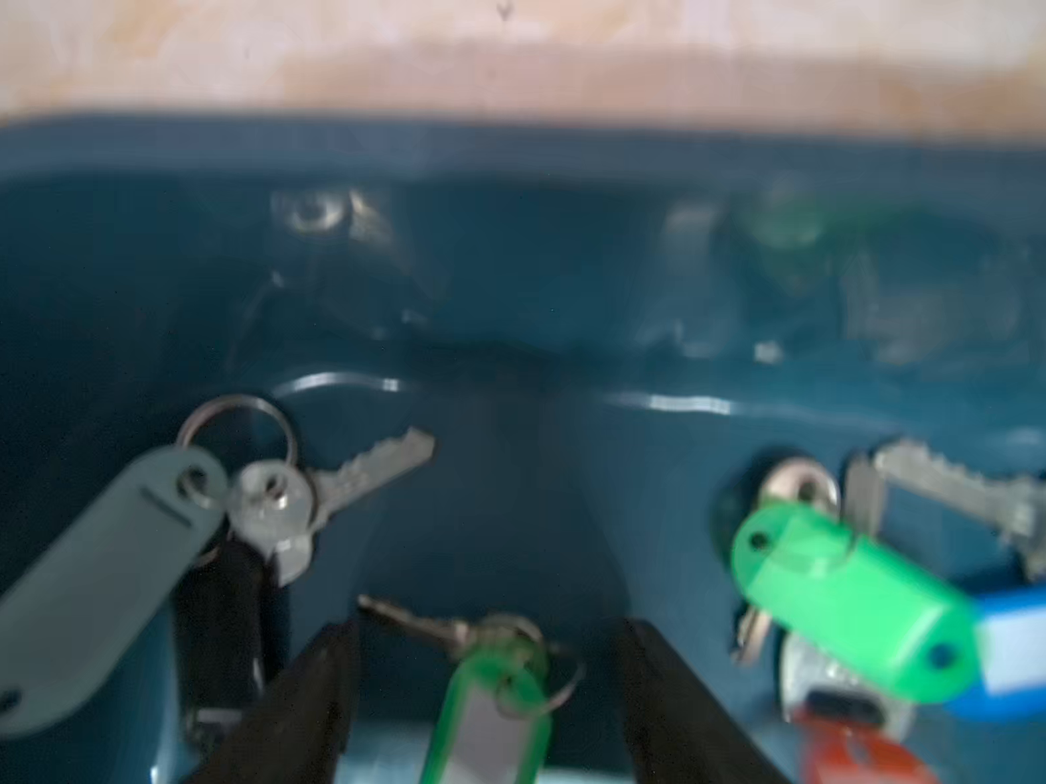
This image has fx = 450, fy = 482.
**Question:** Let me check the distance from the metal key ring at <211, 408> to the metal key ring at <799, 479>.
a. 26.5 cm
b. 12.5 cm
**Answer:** b.

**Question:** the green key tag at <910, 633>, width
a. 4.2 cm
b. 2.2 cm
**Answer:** b.

